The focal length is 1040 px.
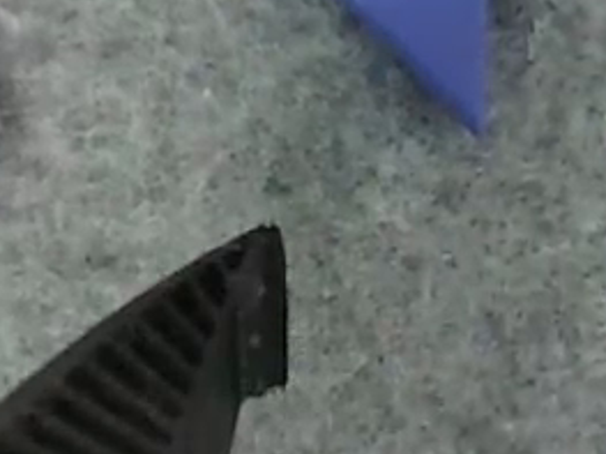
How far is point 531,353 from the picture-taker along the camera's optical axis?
150 millimetres

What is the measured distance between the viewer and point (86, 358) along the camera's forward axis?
104mm

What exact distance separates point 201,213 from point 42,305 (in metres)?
0.025

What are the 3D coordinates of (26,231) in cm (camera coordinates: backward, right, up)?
(-14.3, -3.7, 0.0)

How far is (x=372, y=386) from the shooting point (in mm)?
151

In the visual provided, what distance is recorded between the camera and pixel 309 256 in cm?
14.6

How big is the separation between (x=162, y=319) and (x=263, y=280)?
0.013 meters

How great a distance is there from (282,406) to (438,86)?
51 mm

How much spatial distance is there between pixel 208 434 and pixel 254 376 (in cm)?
1.4

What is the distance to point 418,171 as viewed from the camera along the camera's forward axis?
0.472ft

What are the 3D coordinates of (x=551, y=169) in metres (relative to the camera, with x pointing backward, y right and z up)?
(-0.145, 0.035, 0.008)

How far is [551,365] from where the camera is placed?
0.496 ft

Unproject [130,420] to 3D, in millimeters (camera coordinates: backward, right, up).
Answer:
(-99, -16, -17)

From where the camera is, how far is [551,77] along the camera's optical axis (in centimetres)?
14.1

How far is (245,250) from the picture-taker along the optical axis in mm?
122

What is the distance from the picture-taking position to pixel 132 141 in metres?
0.141

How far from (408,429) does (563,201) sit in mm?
39
